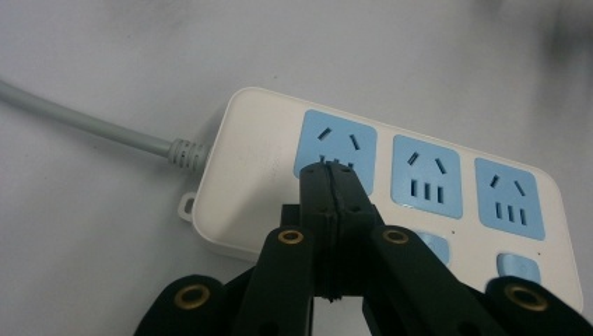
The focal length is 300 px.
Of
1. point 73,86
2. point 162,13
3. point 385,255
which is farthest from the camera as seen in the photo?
point 162,13

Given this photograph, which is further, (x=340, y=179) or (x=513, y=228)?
(x=513, y=228)

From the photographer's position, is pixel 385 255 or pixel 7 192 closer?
pixel 385 255

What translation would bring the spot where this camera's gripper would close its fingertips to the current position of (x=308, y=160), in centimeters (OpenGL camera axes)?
(-0.5, 1.1, -1.4)

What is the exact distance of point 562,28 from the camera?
0.847ft

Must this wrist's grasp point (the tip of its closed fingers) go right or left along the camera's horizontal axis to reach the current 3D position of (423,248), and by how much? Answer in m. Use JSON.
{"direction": "right", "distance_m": 0.019}

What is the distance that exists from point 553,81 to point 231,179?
0.256 metres

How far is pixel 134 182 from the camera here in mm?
138

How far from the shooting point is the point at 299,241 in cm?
7.0

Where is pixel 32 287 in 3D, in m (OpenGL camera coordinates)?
(-0.101, -0.046, -0.115)

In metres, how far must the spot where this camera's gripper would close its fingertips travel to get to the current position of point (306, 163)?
0.017

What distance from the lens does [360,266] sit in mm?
78

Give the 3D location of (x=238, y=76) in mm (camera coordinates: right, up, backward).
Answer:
(-33, 52, -172)

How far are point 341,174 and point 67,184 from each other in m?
0.120

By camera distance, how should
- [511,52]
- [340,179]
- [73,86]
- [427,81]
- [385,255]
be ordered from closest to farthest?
[385,255] < [340,179] < [73,86] < [427,81] < [511,52]

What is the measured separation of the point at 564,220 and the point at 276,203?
0.136 m

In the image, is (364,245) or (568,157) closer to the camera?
(364,245)

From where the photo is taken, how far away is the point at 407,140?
0.141m

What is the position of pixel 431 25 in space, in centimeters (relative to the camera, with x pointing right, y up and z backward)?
(10.0, 10.6, -22.4)

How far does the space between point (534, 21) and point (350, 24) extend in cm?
17.2

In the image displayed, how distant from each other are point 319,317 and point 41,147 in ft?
0.474

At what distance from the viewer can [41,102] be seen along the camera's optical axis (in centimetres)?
13.4

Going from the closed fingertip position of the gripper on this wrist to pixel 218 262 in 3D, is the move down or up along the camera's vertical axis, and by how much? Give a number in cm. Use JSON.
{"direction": "down", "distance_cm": 3.3}

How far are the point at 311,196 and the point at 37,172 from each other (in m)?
0.125

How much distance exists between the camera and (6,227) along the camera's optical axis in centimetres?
12.1

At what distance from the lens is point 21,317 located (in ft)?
0.365

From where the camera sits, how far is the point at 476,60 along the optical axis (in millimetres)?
219
